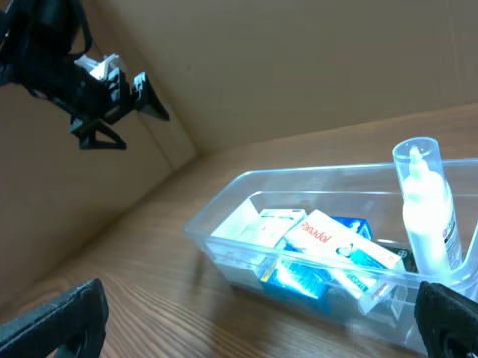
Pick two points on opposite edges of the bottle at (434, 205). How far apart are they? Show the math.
Real size ≈ 3.5 cm
Edge pixels: (403, 211), (452, 202)
Size in the image = √((452 - 403)² + (211 - 202)²) = 50 px
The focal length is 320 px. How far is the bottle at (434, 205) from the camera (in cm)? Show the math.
Depth = focal length × real size / size in the image = 320 × 3.5 / 50 = 22.4 cm
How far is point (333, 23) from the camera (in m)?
0.608
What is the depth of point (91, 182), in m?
0.898
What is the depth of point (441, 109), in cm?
58.7
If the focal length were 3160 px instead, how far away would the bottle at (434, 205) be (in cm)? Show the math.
Depth = focal length × real size / size in the image = 3160 × 3.5 / 50 = 221.2 cm
